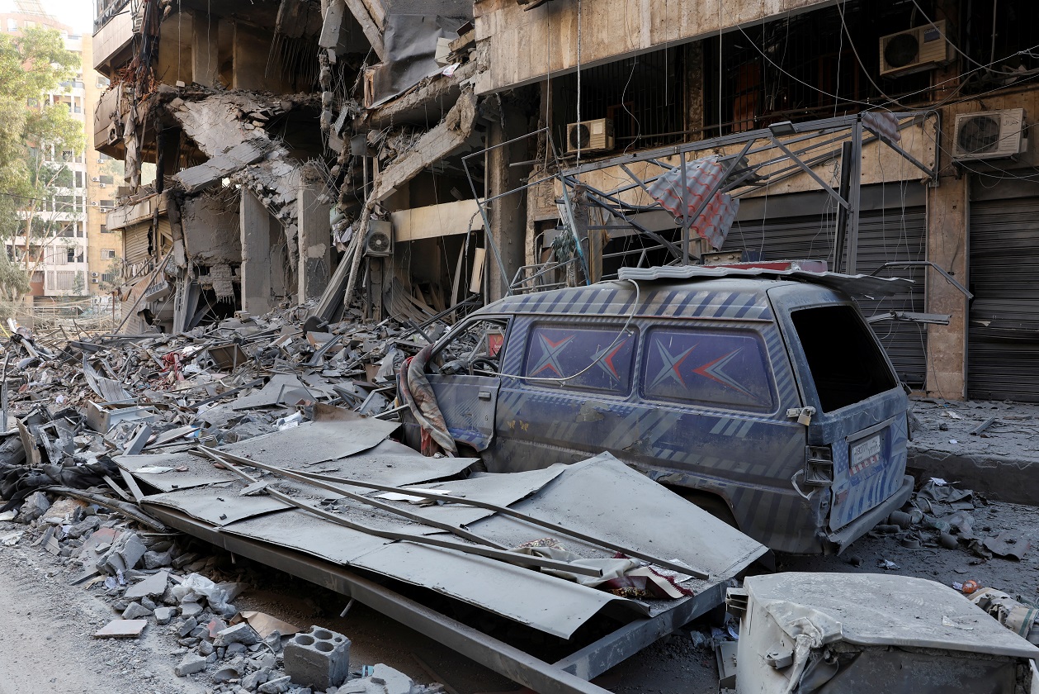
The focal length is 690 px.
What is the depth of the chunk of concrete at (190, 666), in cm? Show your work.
Endpoints: (174, 669), (206, 660)
True size ≈ 16.3 cm
Size in pixels = sqrt((206 - 174)^2 + (669 - 660)^2) = 33 px
Distance from the camera = focal length * true size / size in pixels = 690 * 16.3 / 33 = 340.8 cm
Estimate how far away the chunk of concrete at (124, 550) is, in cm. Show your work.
Endpoints: (137, 534), (102, 573)
True size ≈ 34.6 cm
Size in pixels = sqrt((137 - 102)^2 + (573 - 534)^2) = 52 px
Distance from the camera = focal length * true size / size in pixels = 690 * 34.6 / 52 = 459.1 cm
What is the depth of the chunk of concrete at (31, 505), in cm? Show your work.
Endpoints: (15, 521), (48, 498)
True size ≈ 32.9 cm
Size in pixels = sqrt((48 - 15)^2 + (521 - 498)^2) = 40 px
Distance from the camera = focal length * true size / size in pixels = 690 * 32.9 / 40 = 567.5 cm
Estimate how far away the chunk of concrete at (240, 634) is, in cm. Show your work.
Endpoints: (213, 641), (261, 638)
True size ≈ 25.1 cm
Size in pixels = sqrt((261 - 213)^2 + (641 - 638)^2) = 48 px
Distance from the camera = focal length * true size / size in pixels = 690 * 25.1 / 48 = 360.8 cm
